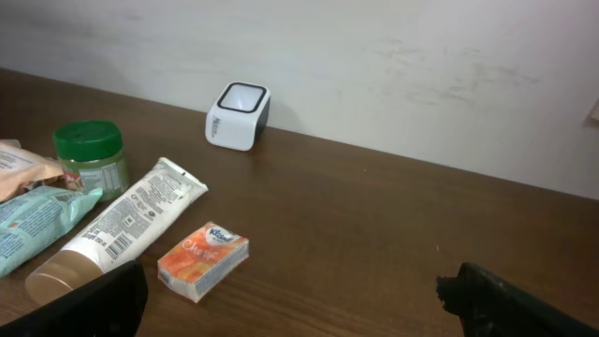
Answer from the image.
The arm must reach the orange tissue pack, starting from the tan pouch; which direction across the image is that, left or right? right
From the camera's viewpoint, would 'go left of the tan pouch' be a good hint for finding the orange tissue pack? no
